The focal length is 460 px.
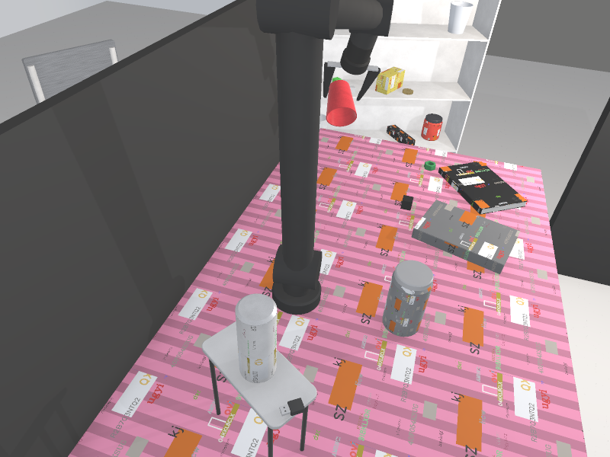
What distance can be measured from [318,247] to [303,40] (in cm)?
65.1

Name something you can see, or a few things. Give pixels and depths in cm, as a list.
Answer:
- book (482, 187): 137.4 cm
- block (406, 202): 128.8 cm
- jar (407, 298): 87.6 cm

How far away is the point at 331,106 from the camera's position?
1.26 metres

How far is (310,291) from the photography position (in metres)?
0.99

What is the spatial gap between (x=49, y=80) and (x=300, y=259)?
178.4 cm

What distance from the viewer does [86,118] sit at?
60.5 cm

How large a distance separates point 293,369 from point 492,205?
88.6cm

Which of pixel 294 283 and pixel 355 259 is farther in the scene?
pixel 355 259

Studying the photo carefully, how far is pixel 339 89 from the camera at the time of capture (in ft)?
4.19

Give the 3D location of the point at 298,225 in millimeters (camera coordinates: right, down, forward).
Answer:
(-12, -6, 825)

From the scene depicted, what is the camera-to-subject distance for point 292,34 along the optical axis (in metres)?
0.57

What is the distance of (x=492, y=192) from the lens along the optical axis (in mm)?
1357

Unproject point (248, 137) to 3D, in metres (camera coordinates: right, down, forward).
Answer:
(-0.143, -0.233, 1.172)

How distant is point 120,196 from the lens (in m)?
0.71

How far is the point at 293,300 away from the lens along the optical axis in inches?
38.24

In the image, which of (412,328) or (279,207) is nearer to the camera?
(412,328)

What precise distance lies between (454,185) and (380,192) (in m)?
0.23

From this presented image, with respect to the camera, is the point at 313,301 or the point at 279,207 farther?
the point at 279,207
